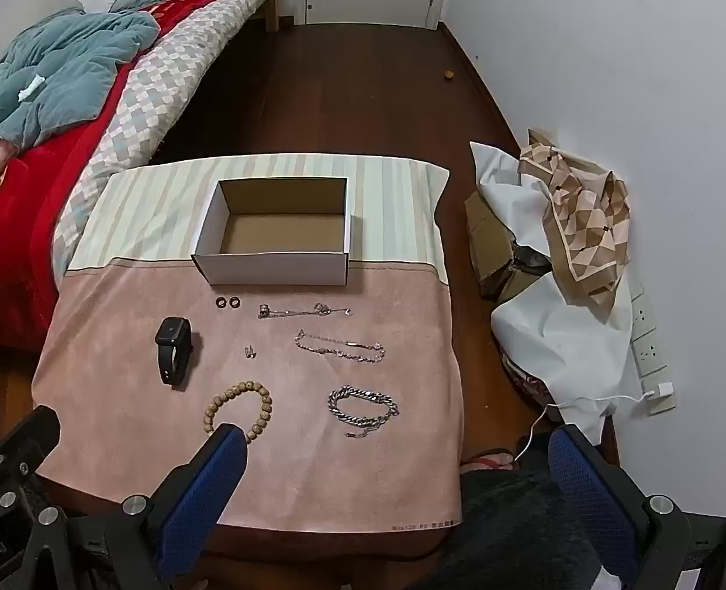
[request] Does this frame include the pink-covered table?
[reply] Yes
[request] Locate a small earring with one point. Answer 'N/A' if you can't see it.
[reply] (250,351)
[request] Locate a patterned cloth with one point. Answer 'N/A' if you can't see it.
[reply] (582,219)
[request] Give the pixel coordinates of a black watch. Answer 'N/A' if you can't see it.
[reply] (174,348)
